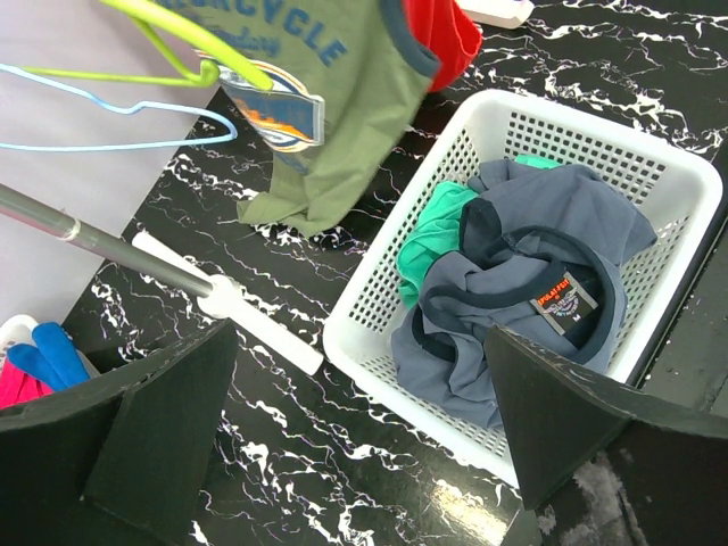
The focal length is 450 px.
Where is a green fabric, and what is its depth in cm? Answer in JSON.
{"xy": [433, 238], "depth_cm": 48.9}
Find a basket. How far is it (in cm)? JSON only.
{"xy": [673, 184], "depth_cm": 42.3}
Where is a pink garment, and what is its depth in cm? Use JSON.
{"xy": [18, 387], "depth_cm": 57.2}
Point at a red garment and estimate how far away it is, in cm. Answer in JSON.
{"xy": [440, 27], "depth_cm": 45.8}
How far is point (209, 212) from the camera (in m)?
0.689
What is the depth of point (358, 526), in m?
0.508
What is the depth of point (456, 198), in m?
0.494
